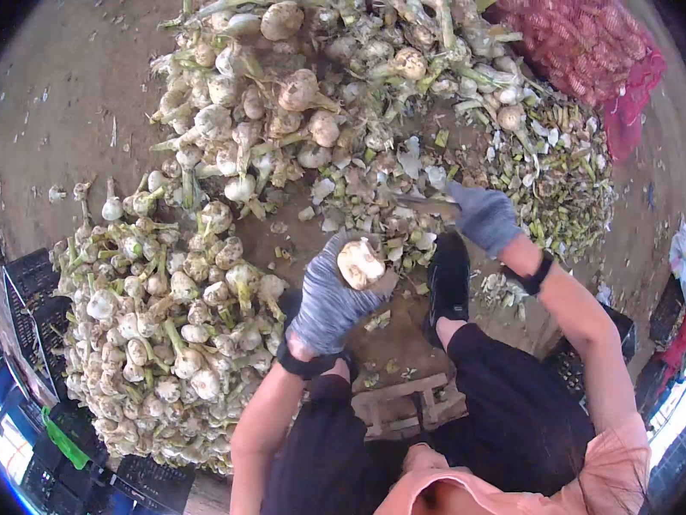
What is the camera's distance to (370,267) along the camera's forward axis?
0.841ft

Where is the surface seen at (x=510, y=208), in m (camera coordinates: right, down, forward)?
(0.243, -0.073, 0.322)

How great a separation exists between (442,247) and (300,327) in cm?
33.0

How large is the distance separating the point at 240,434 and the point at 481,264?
0.557 meters

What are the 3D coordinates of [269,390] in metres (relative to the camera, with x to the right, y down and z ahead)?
(-0.090, 0.159, 0.281)

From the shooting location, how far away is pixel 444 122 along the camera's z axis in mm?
442

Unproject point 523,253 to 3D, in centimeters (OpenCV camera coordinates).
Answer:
(24.9, -0.7, 30.3)

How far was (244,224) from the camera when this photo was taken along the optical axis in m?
0.484

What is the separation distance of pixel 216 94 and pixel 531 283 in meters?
0.543

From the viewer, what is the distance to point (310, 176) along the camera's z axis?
455mm

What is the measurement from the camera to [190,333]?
40.8 cm

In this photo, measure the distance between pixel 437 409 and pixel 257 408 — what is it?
510 mm

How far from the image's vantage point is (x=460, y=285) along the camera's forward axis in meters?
0.479

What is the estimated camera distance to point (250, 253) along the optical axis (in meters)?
0.497

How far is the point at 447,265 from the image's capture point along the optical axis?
1.591 feet

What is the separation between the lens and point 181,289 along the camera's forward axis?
418 millimetres
